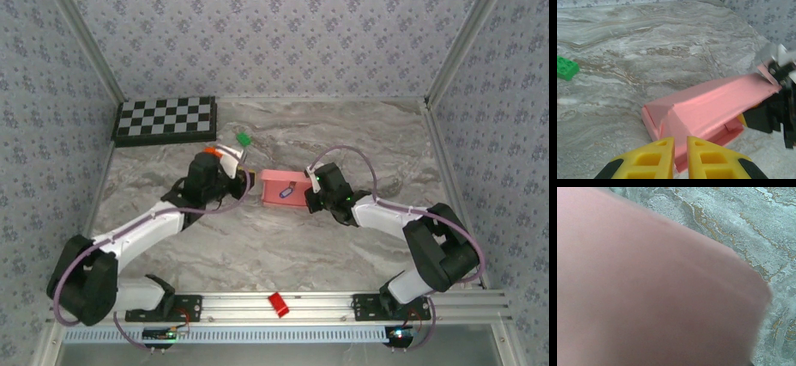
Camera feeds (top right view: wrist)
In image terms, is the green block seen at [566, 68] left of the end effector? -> Yes
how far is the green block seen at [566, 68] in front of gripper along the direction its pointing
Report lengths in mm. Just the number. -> 176
